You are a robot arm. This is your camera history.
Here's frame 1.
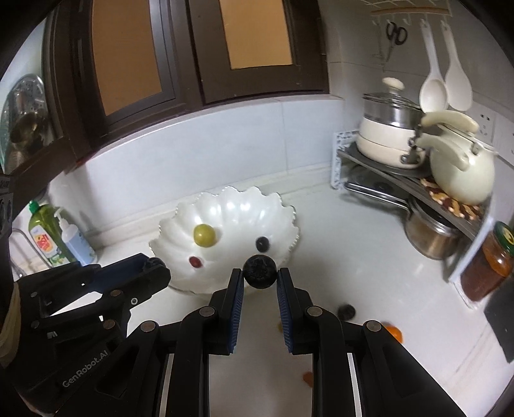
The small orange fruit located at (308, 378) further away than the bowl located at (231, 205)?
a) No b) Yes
a)
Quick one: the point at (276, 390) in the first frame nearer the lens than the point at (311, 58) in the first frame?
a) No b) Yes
b)
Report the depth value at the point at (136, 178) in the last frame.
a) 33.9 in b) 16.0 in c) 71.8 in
b)
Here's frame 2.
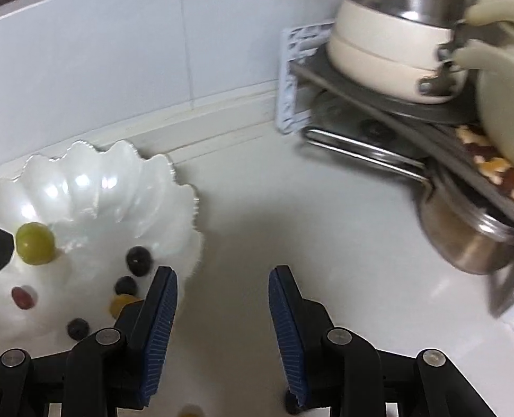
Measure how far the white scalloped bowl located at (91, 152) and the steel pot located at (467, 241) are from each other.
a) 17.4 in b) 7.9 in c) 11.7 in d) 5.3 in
a)
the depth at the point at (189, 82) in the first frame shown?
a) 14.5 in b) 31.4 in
a)
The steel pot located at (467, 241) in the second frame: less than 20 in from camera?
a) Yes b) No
a)
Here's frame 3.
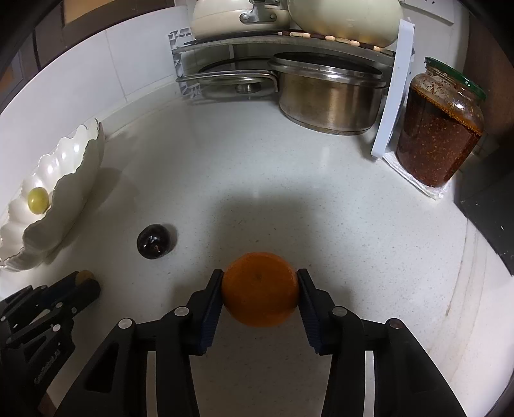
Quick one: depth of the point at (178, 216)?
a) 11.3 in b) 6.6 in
b)
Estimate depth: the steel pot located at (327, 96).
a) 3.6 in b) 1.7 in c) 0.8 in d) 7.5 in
d)
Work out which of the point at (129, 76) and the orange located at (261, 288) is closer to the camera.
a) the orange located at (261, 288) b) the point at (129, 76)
a)
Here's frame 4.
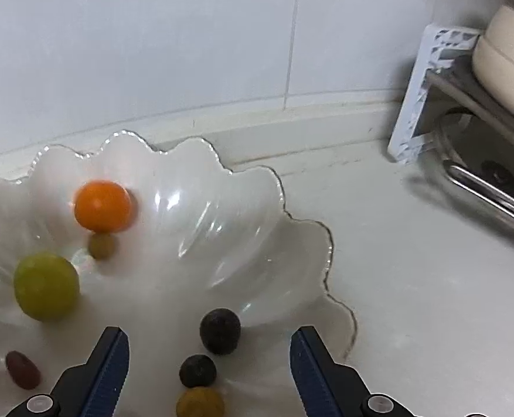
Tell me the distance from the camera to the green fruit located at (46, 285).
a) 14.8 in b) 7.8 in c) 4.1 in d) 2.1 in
b)
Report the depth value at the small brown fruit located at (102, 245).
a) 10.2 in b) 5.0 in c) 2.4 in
a)
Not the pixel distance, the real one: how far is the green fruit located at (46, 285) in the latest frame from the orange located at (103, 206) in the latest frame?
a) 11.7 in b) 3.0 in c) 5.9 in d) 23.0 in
b)
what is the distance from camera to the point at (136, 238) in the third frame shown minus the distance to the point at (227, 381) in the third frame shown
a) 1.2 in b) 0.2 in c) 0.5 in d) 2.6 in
d)
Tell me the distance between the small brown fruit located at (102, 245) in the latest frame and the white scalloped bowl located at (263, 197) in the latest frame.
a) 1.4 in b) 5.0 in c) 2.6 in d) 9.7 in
b)
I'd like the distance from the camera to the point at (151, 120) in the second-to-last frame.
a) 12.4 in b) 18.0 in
a)
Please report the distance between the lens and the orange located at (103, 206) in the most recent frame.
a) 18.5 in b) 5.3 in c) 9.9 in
c)
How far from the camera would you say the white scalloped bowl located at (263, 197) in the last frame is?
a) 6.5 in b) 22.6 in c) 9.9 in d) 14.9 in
c)
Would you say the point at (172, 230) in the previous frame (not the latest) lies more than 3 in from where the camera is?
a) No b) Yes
b)
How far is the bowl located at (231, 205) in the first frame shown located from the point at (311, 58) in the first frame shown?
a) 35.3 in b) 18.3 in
b)
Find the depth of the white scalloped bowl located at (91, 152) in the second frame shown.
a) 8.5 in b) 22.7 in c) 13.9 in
c)
